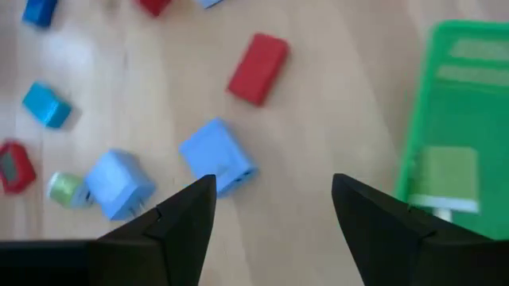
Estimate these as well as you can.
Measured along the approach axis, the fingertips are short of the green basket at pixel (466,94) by 3.9 inches.
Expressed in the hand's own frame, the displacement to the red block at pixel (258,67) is 0.2 inches to the left, 1.4 inches up and 5.8 inches forward.
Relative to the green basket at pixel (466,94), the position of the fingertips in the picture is lower.
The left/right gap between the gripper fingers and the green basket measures 5.9 inches to the right.
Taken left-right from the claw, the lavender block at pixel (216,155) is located 1.6 inches to the left.
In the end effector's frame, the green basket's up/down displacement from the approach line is 0.8 inches up.
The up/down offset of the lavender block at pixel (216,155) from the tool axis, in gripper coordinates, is 1.3 inches down.
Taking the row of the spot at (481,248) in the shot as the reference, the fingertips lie above it.
